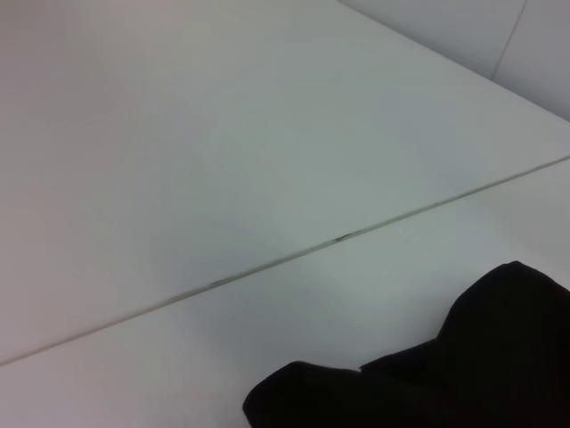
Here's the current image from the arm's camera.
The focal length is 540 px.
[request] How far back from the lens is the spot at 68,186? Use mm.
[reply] I'd estimate 392 mm.
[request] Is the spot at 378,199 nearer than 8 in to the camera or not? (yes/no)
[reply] No.
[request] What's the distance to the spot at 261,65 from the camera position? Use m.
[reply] Roughly 0.656 m.
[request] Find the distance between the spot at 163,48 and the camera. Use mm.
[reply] About 635 mm from the camera.
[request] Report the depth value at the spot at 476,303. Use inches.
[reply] It's 12.2 in away.
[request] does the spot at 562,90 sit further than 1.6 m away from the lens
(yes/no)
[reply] No.
